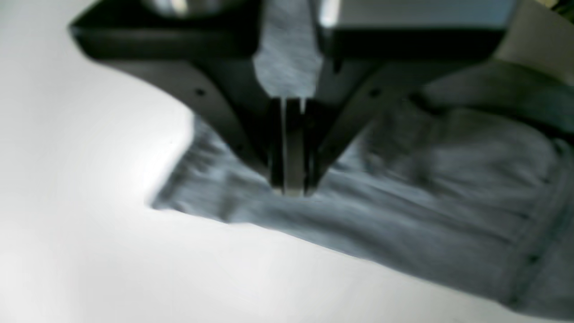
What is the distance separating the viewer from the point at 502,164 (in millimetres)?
186

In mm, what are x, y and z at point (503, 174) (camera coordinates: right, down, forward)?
(167, 10, 187)

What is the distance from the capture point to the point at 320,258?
22.6 cm

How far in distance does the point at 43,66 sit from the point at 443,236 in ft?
1.481

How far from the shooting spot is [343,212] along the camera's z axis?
0.218 m

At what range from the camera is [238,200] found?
23.9 centimetres

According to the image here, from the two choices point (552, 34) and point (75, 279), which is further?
point (75, 279)

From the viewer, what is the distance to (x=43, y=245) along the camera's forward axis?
303 mm

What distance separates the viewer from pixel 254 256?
0.241m

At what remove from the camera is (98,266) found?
285mm

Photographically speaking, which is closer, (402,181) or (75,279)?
(402,181)

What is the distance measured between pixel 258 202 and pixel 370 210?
105 mm

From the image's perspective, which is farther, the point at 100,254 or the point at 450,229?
the point at 100,254

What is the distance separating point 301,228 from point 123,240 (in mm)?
203

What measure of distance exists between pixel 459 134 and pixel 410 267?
0.117 meters

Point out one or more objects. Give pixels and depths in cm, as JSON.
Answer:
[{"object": "shirt", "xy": [426, 216], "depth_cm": 20.4}]

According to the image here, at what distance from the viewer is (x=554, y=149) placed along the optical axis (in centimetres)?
17.6

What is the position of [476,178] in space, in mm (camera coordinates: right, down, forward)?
(149, 13, 192)
